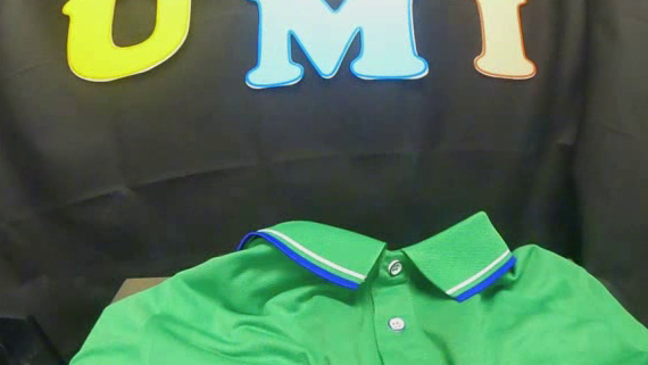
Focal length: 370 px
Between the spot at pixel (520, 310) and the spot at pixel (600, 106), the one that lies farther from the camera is the spot at pixel (600, 106).
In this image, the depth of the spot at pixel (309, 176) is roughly 0.761 m.
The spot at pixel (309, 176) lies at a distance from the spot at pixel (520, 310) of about 0.602 m.
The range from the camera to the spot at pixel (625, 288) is 0.628 m.
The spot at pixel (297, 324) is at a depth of 0.193 m.
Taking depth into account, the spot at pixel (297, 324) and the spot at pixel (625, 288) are 0.852 m apart.
